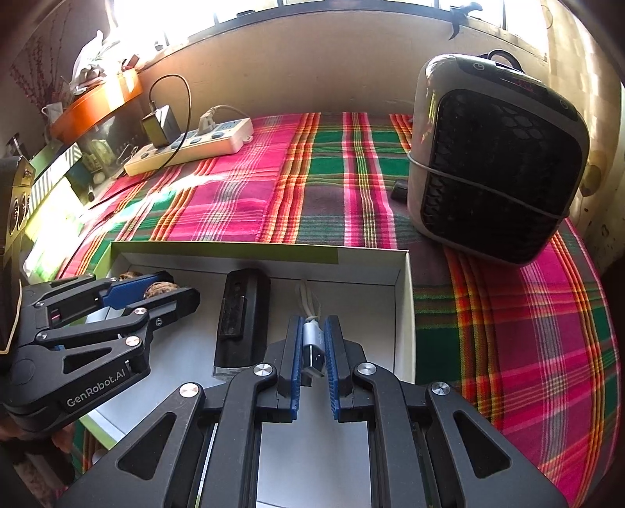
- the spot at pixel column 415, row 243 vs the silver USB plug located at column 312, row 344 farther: The spot at pixel column 415, row 243
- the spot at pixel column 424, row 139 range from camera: 4 inches
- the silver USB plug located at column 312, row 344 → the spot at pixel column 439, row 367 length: 3 inches
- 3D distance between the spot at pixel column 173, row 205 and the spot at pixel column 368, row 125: 11 inches
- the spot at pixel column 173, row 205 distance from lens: 9 inches
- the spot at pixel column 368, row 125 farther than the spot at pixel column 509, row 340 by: 8 inches
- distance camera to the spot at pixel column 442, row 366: 4 inches
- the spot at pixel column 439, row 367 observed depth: 4 inches
